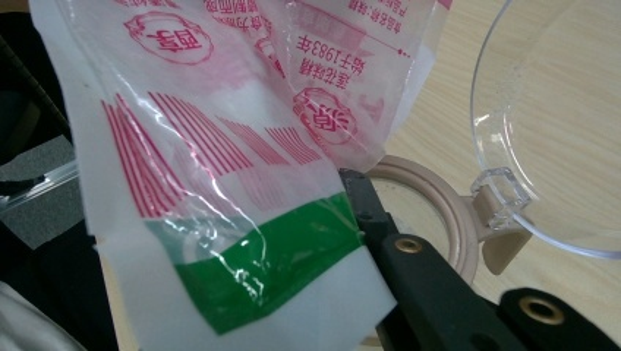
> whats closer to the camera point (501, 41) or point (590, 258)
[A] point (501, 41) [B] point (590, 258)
A
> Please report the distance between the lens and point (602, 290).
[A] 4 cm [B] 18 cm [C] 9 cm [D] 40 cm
B
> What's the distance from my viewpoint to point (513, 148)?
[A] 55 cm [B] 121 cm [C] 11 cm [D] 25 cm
D
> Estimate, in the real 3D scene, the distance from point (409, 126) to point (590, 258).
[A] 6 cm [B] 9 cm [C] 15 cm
C
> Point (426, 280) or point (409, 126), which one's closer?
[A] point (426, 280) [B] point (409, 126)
A
